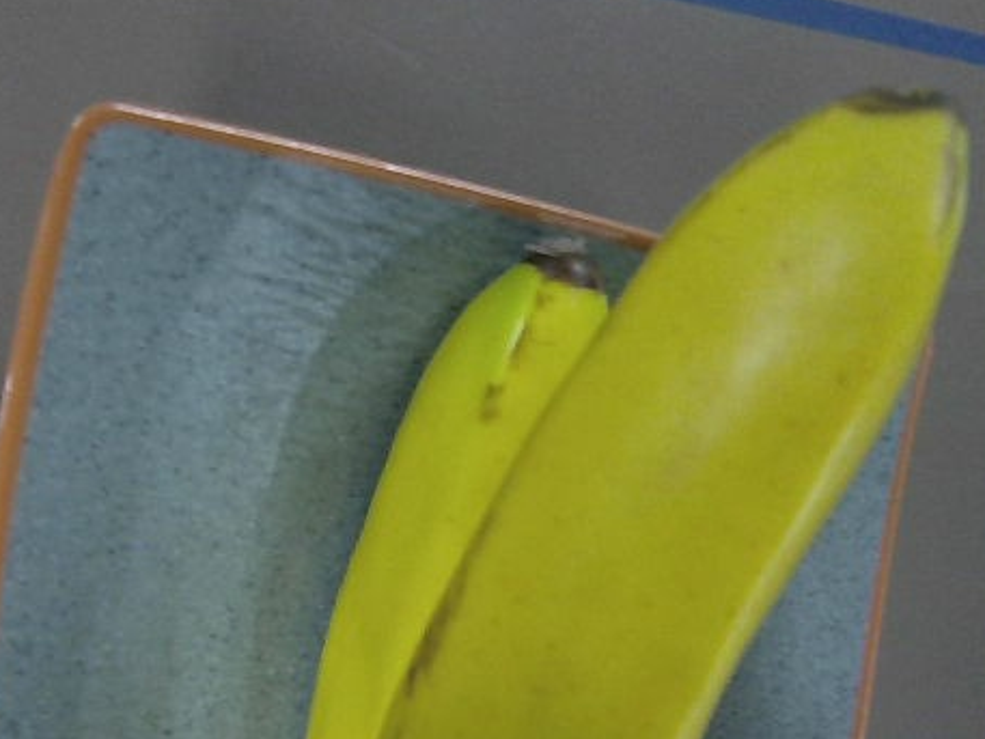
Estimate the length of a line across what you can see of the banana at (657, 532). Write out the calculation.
Actual size ≈ 3.4 cm
Edges: (516, 463), (779, 593)
Size in pixels = √((779 - 516)² + (593 - 463)²) = 293 px
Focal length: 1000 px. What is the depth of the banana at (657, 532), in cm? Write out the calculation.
Distance = focal length · actual size / size in pixels = 1000 · 3.4 / 293 = 11.6 cm
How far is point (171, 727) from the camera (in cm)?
16.8
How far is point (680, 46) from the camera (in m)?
0.277
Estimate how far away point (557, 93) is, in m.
0.263
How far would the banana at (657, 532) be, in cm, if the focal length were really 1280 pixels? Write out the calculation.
Distance = focal length · actual size / size in pixels = 1280 · 3.4 / 293 = 14.9 cm
